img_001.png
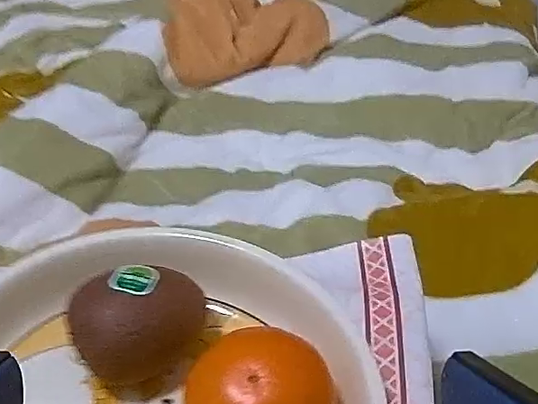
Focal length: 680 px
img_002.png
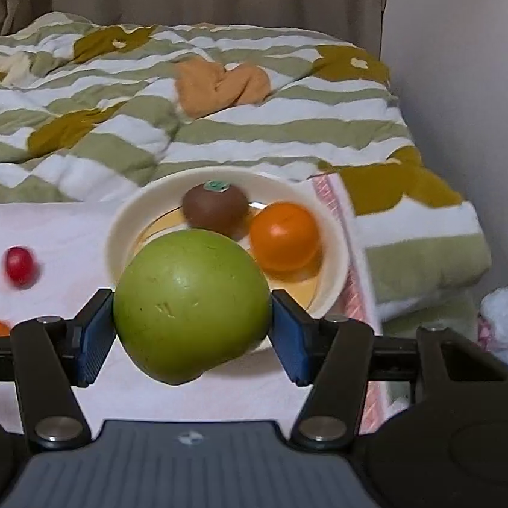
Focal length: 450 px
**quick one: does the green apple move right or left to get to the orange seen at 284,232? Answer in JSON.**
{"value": "right"}

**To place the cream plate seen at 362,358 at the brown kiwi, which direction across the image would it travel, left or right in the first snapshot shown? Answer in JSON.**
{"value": "left"}

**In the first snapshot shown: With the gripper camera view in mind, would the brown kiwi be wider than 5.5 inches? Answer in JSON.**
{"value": false}

